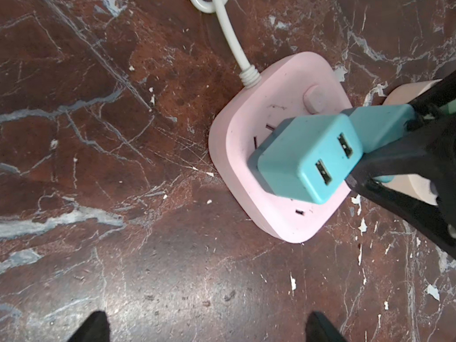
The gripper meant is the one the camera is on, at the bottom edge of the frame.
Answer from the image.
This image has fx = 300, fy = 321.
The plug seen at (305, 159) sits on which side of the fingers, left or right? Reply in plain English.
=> Right.
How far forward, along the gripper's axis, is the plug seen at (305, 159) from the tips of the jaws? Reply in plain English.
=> Approximately 6.7 cm.
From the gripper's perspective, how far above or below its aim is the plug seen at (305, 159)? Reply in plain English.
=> Shift 2.3 cm up to line up.
